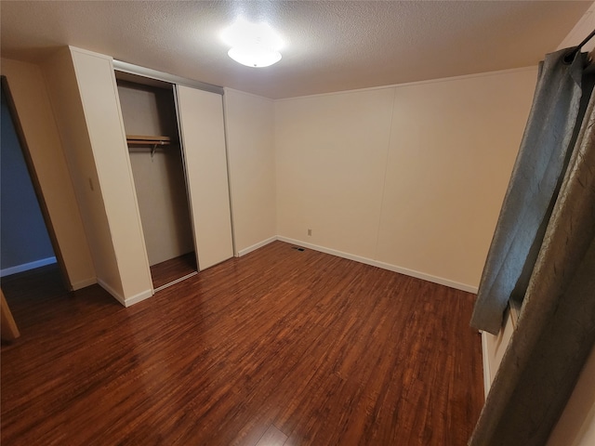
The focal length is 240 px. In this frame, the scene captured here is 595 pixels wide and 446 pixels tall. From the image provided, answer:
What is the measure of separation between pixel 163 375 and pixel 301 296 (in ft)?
4.53

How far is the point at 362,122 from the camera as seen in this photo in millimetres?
2967

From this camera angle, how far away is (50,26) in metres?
1.46

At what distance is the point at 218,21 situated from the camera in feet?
4.55

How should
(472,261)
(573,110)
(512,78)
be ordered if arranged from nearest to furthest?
(573,110) → (512,78) → (472,261)

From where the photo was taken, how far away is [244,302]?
2.49m

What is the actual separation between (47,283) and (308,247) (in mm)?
3298

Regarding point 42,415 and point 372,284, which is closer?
point 42,415

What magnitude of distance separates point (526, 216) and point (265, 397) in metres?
1.93

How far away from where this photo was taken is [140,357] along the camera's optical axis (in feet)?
5.95

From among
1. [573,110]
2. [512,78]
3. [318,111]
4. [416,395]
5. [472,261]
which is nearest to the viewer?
[573,110]

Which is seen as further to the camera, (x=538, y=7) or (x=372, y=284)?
(x=372, y=284)

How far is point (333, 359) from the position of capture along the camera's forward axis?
6.00 ft

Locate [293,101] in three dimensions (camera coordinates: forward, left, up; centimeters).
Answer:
(343, 6, 175)

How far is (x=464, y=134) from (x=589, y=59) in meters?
1.22

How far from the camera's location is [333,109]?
3.13 meters

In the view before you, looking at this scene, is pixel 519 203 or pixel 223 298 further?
pixel 223 298

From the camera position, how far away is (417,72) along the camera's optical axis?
2283 mm

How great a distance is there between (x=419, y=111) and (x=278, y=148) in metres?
2.00

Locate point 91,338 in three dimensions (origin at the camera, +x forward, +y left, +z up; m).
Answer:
(1.98, 1.71, -0.96)

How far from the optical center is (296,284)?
9.27 ft

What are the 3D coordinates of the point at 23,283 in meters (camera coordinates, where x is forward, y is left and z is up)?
(2.77, 3.19, -0.71)

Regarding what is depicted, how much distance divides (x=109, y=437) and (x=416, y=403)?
5.91 feet
